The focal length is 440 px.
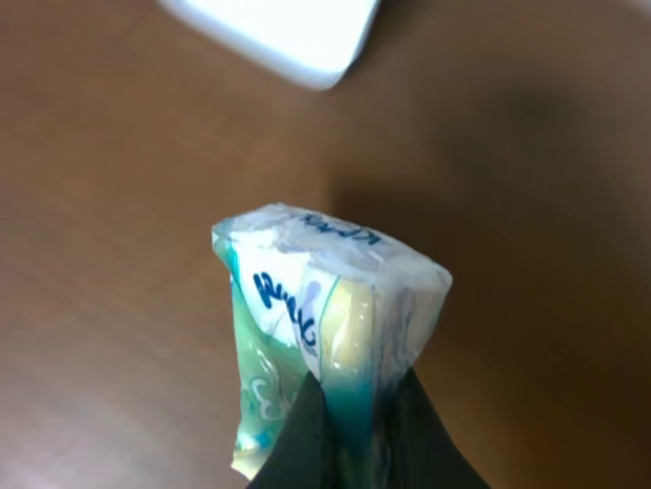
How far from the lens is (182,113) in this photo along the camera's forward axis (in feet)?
0.597

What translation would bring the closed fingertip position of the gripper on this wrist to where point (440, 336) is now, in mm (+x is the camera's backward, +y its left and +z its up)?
(-86, -44, -4)

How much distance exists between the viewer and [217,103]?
0.185 metres

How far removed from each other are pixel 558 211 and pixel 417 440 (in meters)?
0.174

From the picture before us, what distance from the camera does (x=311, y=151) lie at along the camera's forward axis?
18.7 cm

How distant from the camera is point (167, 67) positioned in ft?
0.604

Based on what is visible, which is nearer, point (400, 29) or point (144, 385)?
point (144, 385)

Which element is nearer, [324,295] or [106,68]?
[324,295]

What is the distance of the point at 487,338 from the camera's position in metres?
0.184

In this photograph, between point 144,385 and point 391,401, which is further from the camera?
point 144,385

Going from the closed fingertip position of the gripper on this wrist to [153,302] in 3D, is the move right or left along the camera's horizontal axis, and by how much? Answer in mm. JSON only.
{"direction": "left", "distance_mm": 68}

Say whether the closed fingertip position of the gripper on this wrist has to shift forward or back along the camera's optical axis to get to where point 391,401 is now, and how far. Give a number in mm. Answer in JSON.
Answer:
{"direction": "back", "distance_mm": 18}

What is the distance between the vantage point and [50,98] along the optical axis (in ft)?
0.574

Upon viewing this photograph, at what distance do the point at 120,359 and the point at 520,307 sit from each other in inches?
6.40

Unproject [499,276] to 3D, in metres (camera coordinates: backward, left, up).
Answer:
(-0.190, -0.077, -0.014)

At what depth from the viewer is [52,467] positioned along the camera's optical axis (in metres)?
0.153

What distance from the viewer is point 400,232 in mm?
186

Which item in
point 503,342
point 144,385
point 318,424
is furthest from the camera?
point 503,342

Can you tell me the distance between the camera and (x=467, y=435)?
176mm

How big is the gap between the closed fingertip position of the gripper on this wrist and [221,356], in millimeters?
85

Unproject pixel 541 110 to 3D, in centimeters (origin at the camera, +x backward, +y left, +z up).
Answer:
(-20.8, -10.5, 6.5)

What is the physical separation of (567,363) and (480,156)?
0.099 metres

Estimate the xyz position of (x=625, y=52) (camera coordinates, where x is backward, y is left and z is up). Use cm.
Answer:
(-22.3, -15.9, 10.1)

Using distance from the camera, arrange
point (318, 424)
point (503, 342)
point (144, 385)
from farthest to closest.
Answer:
point (503, 342)
point (144, 385)
point (318, 424)

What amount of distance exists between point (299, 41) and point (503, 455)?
19.0cm

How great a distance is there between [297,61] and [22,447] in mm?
178

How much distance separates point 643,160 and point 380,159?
138mm
